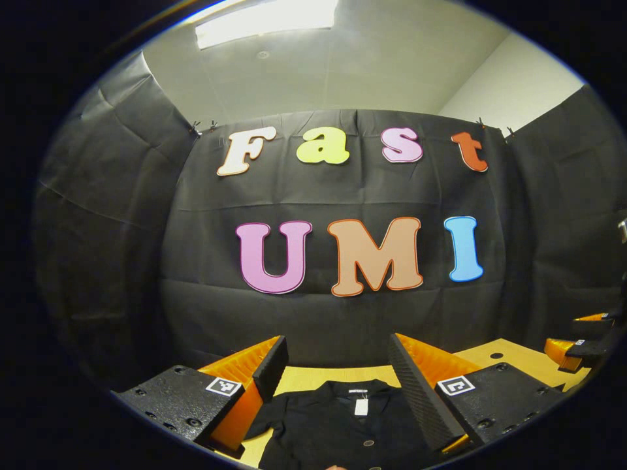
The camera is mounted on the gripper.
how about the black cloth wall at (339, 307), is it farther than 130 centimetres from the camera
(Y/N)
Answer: N.
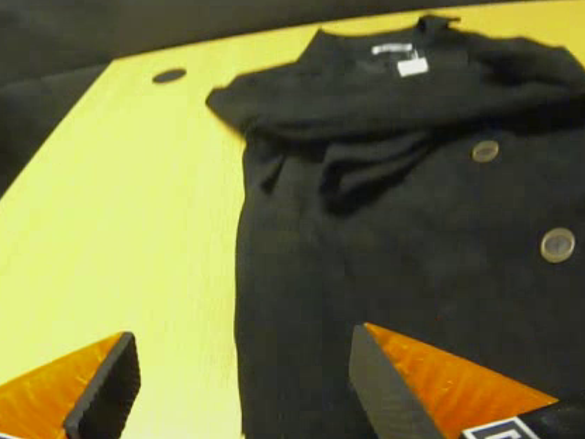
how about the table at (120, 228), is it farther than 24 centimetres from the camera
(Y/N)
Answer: Y.
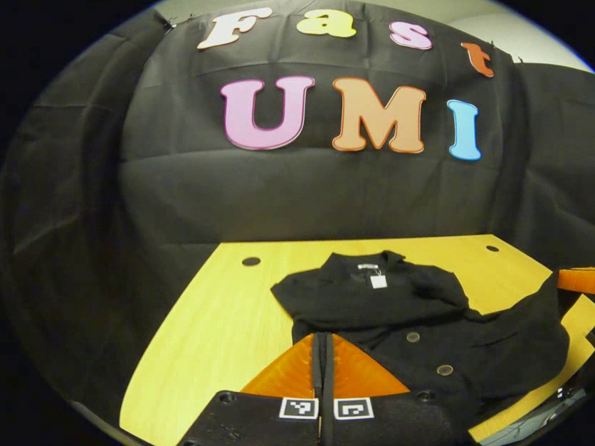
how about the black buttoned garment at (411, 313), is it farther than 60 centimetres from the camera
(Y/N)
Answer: N.
